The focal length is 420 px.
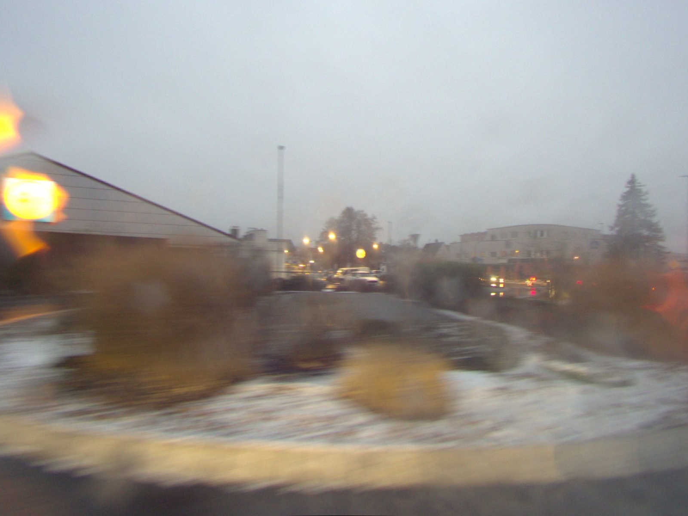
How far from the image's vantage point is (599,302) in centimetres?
701

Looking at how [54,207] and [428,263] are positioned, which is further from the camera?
[54,207]

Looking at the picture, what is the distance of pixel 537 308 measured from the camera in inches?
351

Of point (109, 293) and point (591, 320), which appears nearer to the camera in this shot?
point (109, 293)

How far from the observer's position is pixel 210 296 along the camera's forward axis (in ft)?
13.9

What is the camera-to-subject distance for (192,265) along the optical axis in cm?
422

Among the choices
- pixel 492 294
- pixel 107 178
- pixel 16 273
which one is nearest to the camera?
pixel 492 294

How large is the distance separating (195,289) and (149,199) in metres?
27.3

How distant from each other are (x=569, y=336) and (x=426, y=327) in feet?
5.90

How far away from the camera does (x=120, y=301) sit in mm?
4486

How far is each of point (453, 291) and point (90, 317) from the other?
7080 millimetres

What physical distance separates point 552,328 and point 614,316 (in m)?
1.97

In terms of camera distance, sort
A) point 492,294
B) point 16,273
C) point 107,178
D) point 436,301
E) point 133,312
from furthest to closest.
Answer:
point 107,178
point 16,273
point 492,294
point 436,301
point 133,312

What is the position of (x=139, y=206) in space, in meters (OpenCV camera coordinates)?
(-13.58, -3.30, 28.21)

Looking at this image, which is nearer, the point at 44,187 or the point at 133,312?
the point at 133,312

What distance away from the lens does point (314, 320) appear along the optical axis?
4863 millimetres

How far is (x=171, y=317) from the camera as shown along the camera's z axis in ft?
13.5

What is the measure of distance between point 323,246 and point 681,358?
55.3 meters

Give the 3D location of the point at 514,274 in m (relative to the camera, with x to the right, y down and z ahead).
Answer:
(5.14, 0.50, 12.79)

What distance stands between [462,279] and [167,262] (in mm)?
6791

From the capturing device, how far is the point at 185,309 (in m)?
4.09

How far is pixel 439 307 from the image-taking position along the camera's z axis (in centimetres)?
912

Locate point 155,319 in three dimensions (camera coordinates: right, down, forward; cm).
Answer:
(-184, 58, 413)
